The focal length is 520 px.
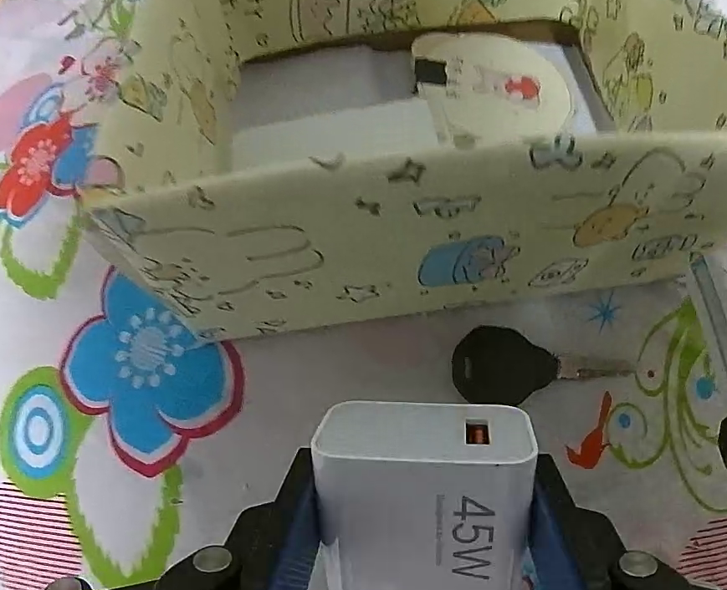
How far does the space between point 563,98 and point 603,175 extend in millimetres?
127

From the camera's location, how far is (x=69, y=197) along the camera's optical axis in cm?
23.1

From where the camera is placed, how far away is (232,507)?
172mm

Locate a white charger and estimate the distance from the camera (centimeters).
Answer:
[426, 529], 9.4 centimeters

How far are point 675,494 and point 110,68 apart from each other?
14.36 inches

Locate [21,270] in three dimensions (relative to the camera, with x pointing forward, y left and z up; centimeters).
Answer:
(21.7, 17.2, 1.5)

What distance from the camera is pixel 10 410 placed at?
0.625 feet

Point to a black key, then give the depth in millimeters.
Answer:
[504,368], 179 millimeters

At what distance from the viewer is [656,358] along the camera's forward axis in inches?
7.13

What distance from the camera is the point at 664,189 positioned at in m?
0.113

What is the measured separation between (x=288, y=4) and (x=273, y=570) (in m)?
0.220

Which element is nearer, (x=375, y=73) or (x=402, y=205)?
(x=402, y=205)

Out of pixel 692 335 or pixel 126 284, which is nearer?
pixel 692 335

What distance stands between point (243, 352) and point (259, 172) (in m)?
0.104

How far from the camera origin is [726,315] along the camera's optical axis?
0.118m

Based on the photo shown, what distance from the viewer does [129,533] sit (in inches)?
6.66

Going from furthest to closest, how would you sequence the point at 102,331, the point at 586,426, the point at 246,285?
the point at 102,331, the point at 586,426, the point at 246,285

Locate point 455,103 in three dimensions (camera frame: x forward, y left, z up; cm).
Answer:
(20.9, -3.8, 8.3)

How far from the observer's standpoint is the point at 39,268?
216 millimetres
